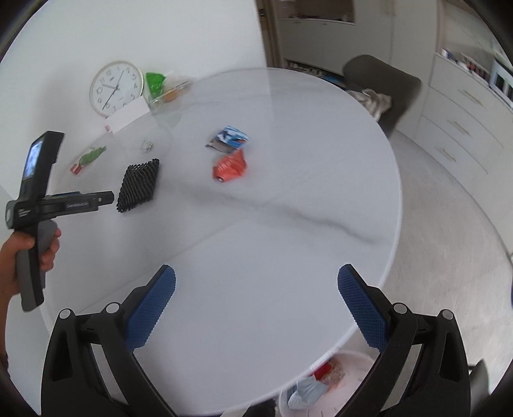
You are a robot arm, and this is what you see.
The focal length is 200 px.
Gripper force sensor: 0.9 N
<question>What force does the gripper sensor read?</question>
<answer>0.9 N</answer>
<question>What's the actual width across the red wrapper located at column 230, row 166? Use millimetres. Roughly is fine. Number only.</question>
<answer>48</answer>
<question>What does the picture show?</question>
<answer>A white table with a few small items scattered on it, seen above two dark gripper jaws, with a hand holding a black device at the left.</answer>
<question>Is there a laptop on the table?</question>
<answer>No, there is no laptop on the table.</answer>
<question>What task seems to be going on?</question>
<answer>It looks like small litter is being cleared off the table into a bin.</answer>
